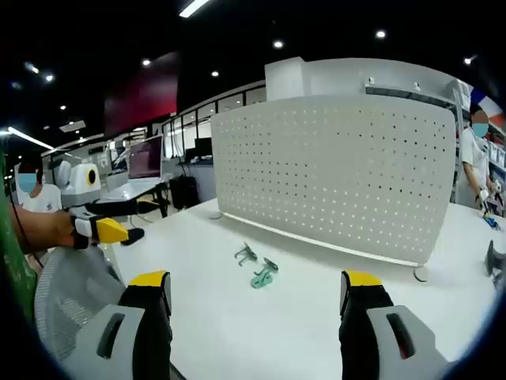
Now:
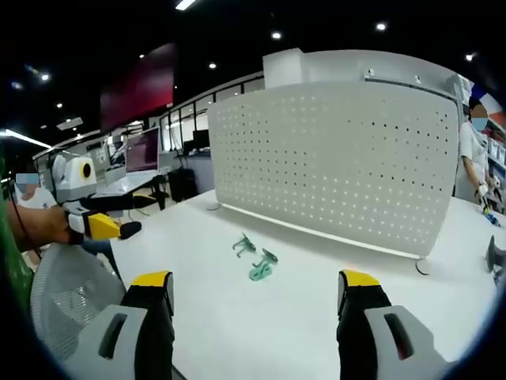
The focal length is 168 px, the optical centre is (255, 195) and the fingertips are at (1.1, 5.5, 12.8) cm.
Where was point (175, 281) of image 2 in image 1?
[173, 282]
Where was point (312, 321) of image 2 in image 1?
[312, 327]
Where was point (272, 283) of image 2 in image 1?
[273, 291]
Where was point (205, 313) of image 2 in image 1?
[206, 319]
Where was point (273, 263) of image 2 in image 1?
[274, 272]
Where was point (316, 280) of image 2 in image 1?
[316, 288]
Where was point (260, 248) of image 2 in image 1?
[261, 258]
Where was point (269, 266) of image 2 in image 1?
[270, 274]
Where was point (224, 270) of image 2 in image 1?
[226, 278]
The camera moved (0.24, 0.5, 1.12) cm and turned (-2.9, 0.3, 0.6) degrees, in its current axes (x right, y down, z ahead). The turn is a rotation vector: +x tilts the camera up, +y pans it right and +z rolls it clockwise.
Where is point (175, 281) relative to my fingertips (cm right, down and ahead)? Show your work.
Same point in image 1: (173, 282)
Lens distortion: too large to triangulate
Depth ≈ 27.8 cm
Right of the camera ≈ -16.0 cm
Down from the camera ≈ 17.2 cm
From the fingertips = (right, down, depth) − fingertips = (-16.0, 17.2, 27.8) − (1.1, 5.5, 12.8) = (-17.1, 11.7, 15.0) cm
If I closed now, would that point be between the fingertips? no
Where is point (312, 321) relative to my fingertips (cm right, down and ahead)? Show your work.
Same point in image 1: (312, 327)
Lens distortion: too large to triangulate
Depth ≈ 19.2 cm
Right of the camera ≈ 8.7 cm
Down from the camera ≈ 19.1 cm
From the fingertips = (right, down, depth) − fingertips = (8.7, 19.1, 19.2) − (1.1, 5.5, 12.8) = (7.6, 13.6, 6.4) cm
If I closed now, would that point be between the fingertips? no
